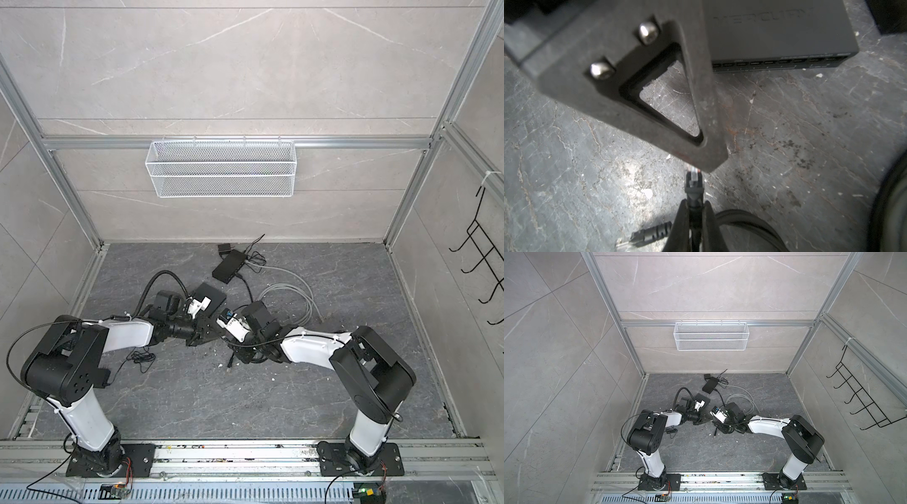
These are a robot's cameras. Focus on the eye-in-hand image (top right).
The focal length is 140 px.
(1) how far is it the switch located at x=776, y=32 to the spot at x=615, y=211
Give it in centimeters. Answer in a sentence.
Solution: Taking depth into account, the switch located at x=776, y=32 and the spot at x=615, y=211 are 23.7 cm apart.
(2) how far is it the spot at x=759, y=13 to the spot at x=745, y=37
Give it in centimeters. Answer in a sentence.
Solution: Taking depth into account, the spot at x=759, y=13 and the spot at x=745, y=37 are 3.4 cm apart.
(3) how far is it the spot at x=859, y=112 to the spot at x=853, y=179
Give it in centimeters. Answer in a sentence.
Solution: Taking depth into account, the spot at x=859, y=112 and the spot at x=853, y=179 are 6.3 cm apart.
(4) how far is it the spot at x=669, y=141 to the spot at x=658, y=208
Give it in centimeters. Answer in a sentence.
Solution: Taking depth into account, the spot at x=669, y=141 and the spot at x=658, y=208 are 9.9 cm apart.
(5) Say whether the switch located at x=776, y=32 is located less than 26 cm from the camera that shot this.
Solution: Yes
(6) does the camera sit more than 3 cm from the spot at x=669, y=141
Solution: Yes
